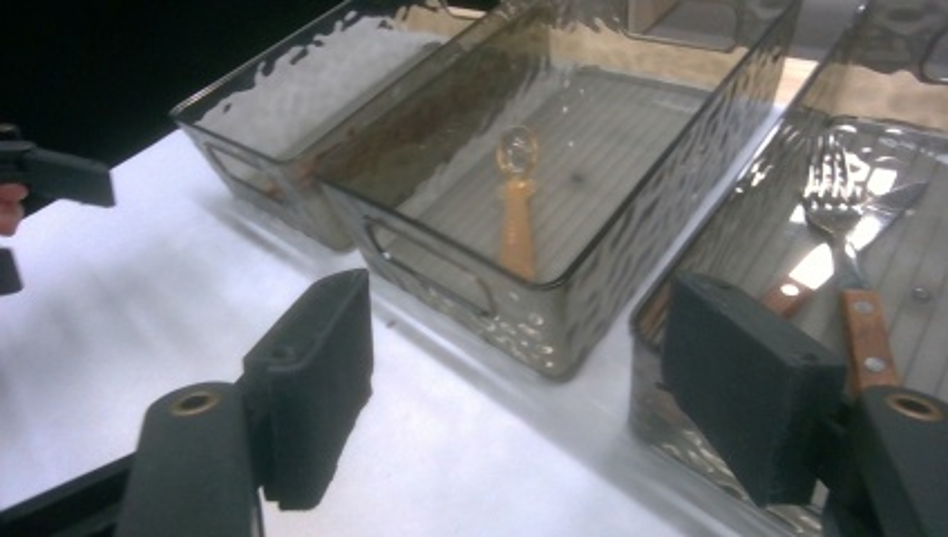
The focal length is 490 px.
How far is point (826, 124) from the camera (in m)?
0.301
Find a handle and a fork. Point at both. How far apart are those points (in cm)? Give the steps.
Handle: pixel (870, 352), depth ≈ 19.5 cm
Fork: pixel (835, 195), depth ≈ 26.6 cm
Offset in the image plane ≈ 8.3 cm
Depth offset = 26.6 - 19.5 = 7.1 cm
Straight-line distance = √(offset in the image plane² + depth offset²) = √(8.3² + 7.1²) = 10.9 cm
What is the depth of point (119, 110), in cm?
58.8
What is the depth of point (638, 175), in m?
0.310
